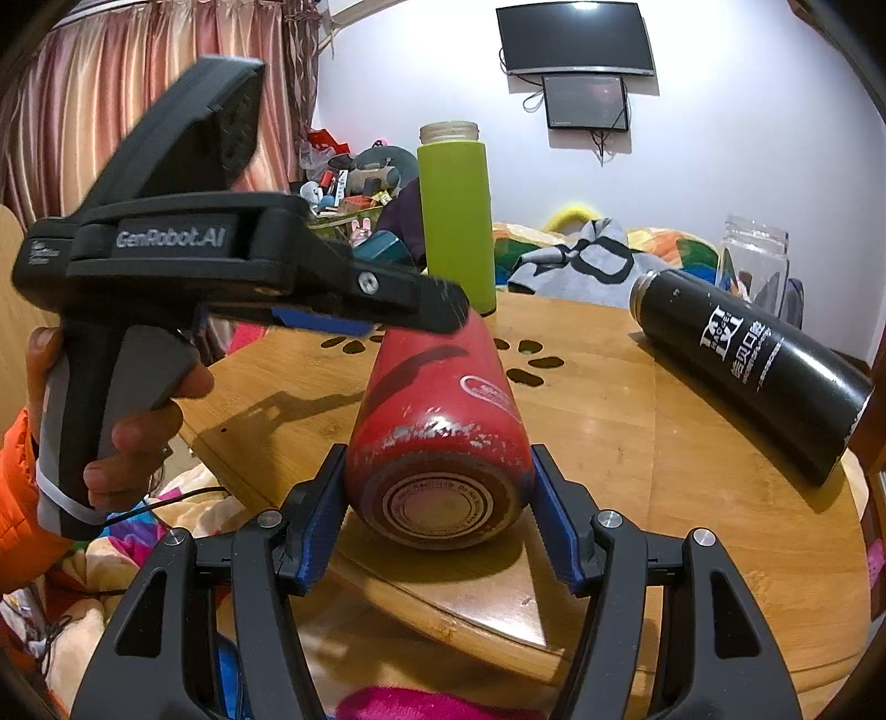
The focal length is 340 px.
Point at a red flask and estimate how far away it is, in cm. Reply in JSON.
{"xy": [438, 471], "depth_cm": 8.8}
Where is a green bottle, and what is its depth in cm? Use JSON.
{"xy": [453, 176], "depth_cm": 25.5}
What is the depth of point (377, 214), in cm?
166.7
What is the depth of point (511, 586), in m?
0.098
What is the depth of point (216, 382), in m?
0.253
